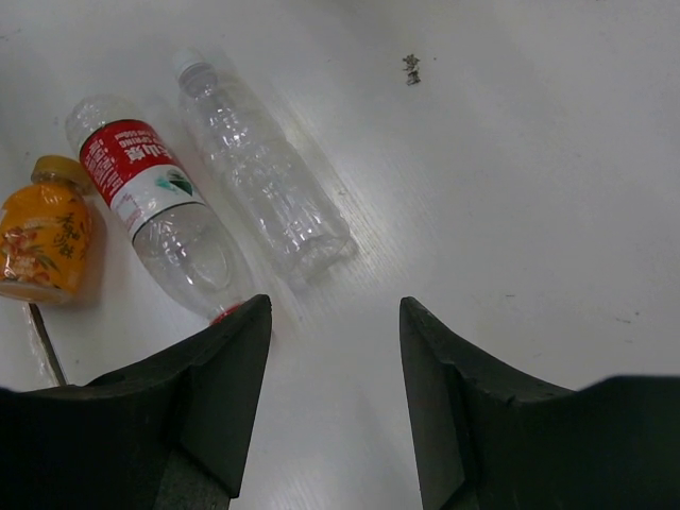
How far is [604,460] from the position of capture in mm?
35

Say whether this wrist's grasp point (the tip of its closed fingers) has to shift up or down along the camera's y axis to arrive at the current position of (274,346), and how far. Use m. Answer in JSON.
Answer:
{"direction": "down", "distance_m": 0.055}

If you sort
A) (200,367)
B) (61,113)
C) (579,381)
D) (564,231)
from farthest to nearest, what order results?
(61,113)
(564,231)
(579,381)
(200,367)

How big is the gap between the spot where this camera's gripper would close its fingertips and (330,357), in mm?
181

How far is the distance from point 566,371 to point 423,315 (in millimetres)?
232

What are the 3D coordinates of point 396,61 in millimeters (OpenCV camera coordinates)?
(41, -166, 361)

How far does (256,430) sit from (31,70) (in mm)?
409

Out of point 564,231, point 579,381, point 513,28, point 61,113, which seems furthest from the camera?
point 61,113

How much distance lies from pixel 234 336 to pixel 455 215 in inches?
10.05

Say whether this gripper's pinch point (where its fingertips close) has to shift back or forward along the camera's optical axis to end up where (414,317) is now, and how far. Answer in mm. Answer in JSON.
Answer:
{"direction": "back", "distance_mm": 29}

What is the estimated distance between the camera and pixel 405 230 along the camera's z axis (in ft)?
1.086

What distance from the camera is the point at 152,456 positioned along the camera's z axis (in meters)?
0.064

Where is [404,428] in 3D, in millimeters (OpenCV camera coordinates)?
(40, 129, 303)

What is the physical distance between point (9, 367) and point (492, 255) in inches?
16.08

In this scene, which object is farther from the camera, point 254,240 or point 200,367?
point 254,240

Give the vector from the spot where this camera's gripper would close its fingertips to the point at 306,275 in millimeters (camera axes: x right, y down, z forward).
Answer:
(-28, 0, 184)

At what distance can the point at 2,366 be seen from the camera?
348 millimetres

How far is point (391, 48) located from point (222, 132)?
164 millimetres

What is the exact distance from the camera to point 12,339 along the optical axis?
0.352 m

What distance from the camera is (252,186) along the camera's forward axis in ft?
1.154

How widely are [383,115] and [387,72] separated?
4.0 centimetres

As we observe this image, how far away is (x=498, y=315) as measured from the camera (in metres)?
0.310

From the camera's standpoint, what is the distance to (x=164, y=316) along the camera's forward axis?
1.123 feet

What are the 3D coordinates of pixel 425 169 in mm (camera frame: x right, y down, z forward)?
(62, -67, 339)

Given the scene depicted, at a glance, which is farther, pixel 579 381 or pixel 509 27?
pixel 509 27

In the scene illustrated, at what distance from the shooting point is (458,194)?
13.05 inches
